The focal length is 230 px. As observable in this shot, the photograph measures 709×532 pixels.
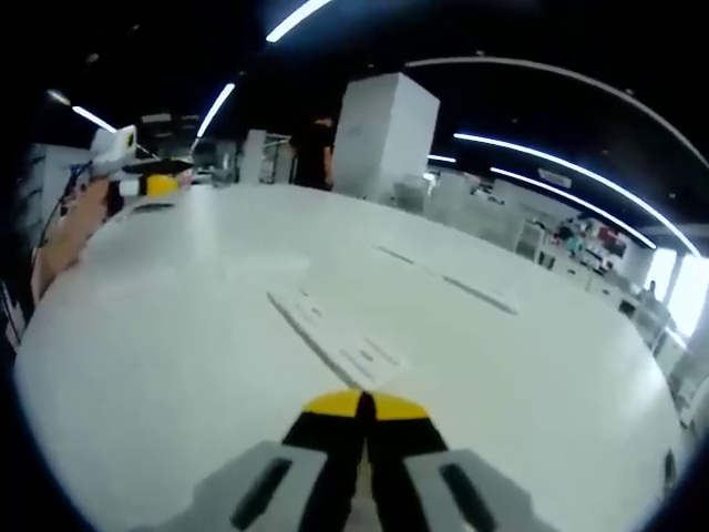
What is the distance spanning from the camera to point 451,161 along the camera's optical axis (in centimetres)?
435.1

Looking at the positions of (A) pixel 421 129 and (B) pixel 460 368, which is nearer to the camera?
(B) pixel 460 368

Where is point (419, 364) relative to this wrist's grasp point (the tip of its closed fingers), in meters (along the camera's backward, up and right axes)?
(-0.027, -0.002, 0.029)

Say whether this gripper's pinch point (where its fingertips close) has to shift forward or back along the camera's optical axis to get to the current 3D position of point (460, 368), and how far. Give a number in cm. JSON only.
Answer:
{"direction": "forward", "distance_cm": 2.7}

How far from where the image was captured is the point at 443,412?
117 mm

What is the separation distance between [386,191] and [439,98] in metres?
2.265

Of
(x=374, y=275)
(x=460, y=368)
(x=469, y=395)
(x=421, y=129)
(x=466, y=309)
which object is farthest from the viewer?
(x=421, y=129)

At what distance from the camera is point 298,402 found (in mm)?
109

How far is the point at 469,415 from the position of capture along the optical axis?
115 mm

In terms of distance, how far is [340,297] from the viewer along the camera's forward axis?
0.219 meters

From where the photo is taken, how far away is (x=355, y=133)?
268.9cm

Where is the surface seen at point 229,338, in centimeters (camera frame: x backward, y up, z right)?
(-13.8, -3.8, -9.1)

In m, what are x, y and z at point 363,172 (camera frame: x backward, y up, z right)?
(-2.718, 1.391, 0.013)

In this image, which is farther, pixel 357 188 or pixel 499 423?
pixel 357 188

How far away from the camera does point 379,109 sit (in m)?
2.365

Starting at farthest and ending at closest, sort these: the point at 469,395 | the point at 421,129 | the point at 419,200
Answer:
the point at 421,129 → the point at 419,200 → the point at 469,395

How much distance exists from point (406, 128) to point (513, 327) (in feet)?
10.304

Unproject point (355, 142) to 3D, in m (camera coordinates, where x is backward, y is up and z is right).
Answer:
(-2.723, 1.876, -0.106)

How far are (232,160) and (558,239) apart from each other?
7292mm

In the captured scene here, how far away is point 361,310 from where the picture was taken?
0.206m

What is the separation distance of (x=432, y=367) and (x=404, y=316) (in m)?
0.065

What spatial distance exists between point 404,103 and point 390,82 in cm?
35.8

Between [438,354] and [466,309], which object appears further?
[466,309]

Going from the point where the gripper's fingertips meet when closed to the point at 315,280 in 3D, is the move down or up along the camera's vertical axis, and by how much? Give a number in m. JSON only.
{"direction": "up", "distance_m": 0.057}

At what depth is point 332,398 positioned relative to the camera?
9.8 cm

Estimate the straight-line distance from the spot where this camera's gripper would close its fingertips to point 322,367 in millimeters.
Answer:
37

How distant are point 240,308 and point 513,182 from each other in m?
5.189
